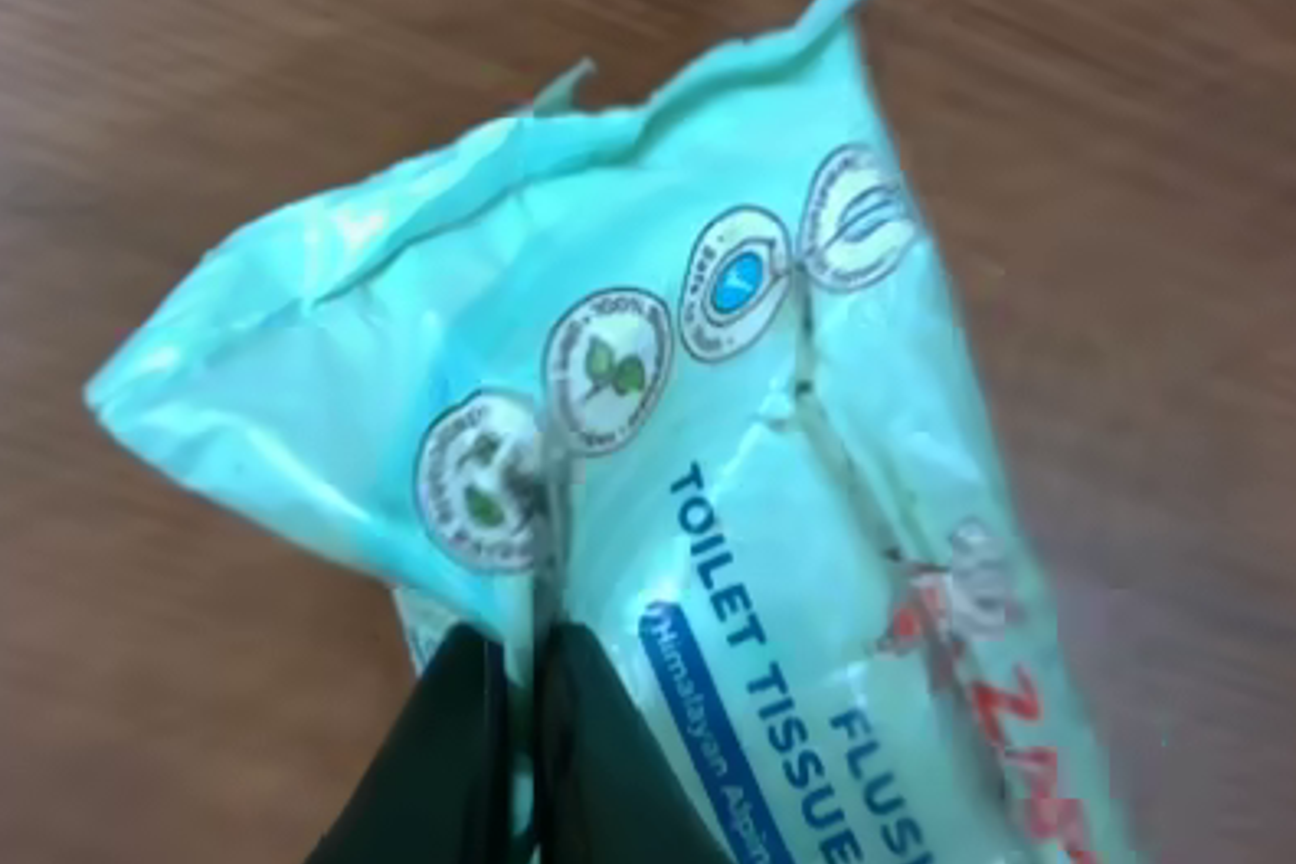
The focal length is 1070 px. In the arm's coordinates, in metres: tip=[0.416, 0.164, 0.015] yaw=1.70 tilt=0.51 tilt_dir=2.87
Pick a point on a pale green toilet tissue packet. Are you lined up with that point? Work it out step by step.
Pale green toilet tissue packet: at (639, 283)
Spot straight below the gripper: (470, 596)
Gap right in the picture ≈ 0.011 m
Gap up in the picture ≈ 0.036 m
Picture right, in the arm's axes = (cos(yaw), sin(yaw)) = (cos(1.70), sin(1.70)) = (-0.129, 0.992)
Picture up, in the arm's axes = (-sin(yaw), cos(yaw)) = (-0.992, -0.129)
Move = gap right × picture right + gap up × picture up = 0.011 × (-0.129, 0.992) + 0.036 × (-0.992, -0.129) = (-0.037, 0.006) m
New position = tip + move = (0.416, 0.164) + (-0.037, 0.006) = (0.379, 0.170) m
Length of the move = √((-0.037)² + 0.006²) = 0.037 m
Lined up (within 0.02 m)? 0.037 ≥ 0.02, so no
